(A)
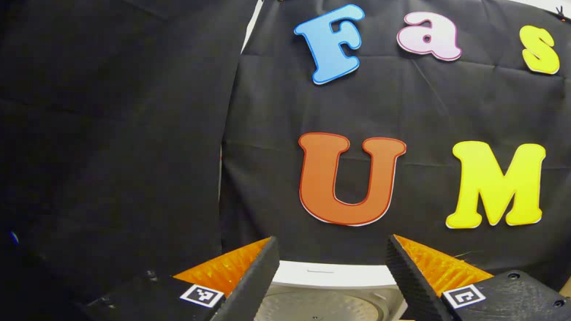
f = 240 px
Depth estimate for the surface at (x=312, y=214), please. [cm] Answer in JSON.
{"value_cm": 65.8}

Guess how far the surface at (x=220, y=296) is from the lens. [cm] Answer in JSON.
{"value_cm": 7.6}

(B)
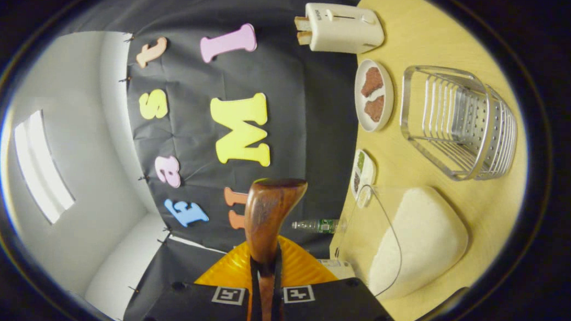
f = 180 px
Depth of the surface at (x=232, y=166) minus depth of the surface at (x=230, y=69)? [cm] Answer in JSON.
{"value_cm": 21.8}

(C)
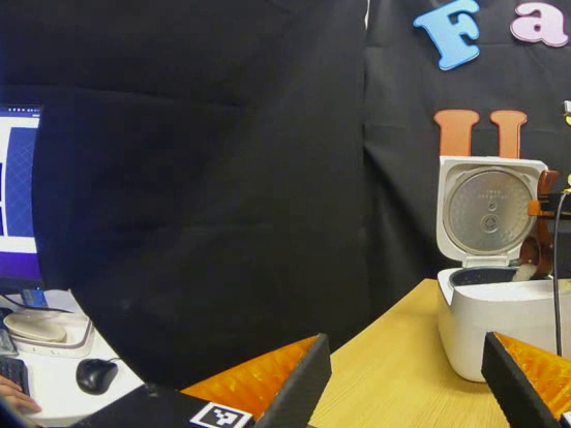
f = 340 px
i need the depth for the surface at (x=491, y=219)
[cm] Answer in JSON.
{"value_cm": 55.7}

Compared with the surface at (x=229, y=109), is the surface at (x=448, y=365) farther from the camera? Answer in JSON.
{"value": false}

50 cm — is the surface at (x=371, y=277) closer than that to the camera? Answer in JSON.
{"value": false}

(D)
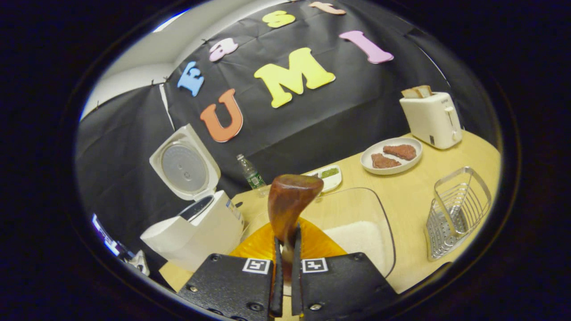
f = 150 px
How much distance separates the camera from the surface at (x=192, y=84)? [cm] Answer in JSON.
{"value_cm": 70.8}

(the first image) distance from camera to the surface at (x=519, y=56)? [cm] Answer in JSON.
{"value_cm": 39.2}

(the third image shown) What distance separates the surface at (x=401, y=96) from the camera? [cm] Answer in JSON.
{"value_cm": 102.1}

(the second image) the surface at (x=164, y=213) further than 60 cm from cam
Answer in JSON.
{"value": true}

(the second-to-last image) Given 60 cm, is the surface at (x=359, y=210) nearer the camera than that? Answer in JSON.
{"value": false}

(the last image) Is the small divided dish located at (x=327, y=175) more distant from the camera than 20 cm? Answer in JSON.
{"value": true}

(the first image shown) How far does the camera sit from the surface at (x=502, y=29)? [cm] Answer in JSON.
{"value_cm": 41.7}

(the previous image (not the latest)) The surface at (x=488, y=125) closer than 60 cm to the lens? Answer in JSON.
{"value": false}

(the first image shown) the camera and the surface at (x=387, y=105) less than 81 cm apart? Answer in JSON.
{"value": true}

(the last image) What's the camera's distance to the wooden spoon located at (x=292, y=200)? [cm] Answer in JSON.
{"value_cm": 8.6}

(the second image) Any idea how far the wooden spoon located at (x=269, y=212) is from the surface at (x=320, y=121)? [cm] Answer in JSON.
{"value_cm": 65.4}

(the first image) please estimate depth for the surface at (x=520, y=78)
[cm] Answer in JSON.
{"value_cm": 40.3}

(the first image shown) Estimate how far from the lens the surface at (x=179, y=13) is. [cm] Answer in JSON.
{"value_cm": 53.9}

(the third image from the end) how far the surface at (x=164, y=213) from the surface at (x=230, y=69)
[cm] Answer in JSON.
{"value_cm": 129.8}

